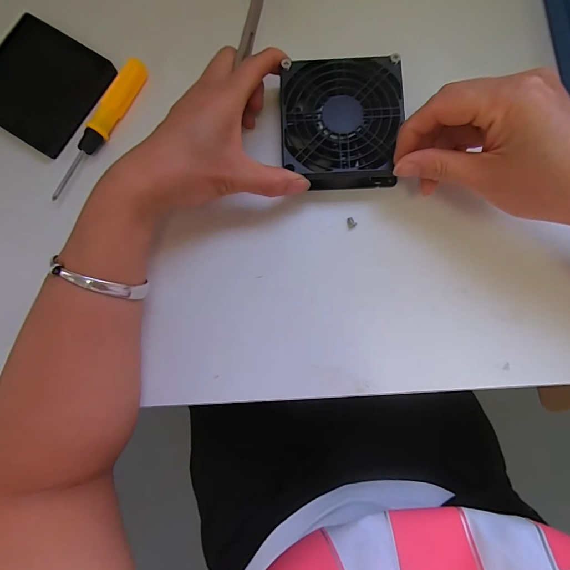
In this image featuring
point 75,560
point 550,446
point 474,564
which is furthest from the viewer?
point 550,446

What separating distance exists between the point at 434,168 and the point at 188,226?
183mm

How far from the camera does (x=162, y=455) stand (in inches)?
17.67

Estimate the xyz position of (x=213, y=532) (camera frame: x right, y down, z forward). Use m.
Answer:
(-0.093, 0.320, 0.423)

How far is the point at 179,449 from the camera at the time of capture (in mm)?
470

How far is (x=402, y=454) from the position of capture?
40.4cm

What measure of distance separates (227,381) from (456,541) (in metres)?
0.194

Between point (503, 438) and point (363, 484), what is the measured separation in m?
0.337

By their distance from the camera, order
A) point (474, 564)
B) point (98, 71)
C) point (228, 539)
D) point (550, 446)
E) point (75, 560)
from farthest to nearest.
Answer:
point (550, 446), point (228, 539), point (98, 71), point (474, 564), point (75, 560)

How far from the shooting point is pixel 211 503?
44.1 cm

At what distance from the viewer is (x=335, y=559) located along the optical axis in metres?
0.213

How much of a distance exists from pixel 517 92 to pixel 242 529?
0.483 m

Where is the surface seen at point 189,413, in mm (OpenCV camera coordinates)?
(-144, 195, 494)

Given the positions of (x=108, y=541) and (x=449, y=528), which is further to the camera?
(x=449, y=528)

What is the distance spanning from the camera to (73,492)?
0.654 ft

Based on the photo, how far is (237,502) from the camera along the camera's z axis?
1.354ft

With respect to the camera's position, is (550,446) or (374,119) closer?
(374,119)

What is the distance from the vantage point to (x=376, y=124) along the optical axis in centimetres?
24.3

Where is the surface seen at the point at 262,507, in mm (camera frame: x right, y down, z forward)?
(-27, 266, 391)

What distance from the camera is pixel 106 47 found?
0.918 ft

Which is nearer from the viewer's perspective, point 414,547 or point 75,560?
point 75,560

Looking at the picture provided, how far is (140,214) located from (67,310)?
0.074 m

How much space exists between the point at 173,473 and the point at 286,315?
1.136 ft
